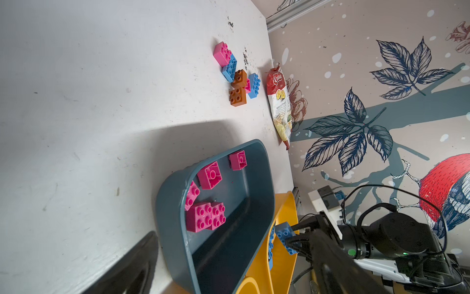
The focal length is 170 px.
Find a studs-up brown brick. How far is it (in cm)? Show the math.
Location: (239, 93)
Edge pixels: (237, 88), (238, 105)
Size in pixels = sqrt((238 - 237)**2 + (105 - 88)**2) = 17 px
Real size ~ 3.8 cm
Depth = focal length * real size / size in pixels = 170 * 3.8 / 17 = 38.0 cm
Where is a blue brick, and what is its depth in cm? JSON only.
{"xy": [229, 69], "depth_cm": 37.1}
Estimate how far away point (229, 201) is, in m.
0.326
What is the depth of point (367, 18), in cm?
57.4
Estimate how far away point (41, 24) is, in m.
0.139
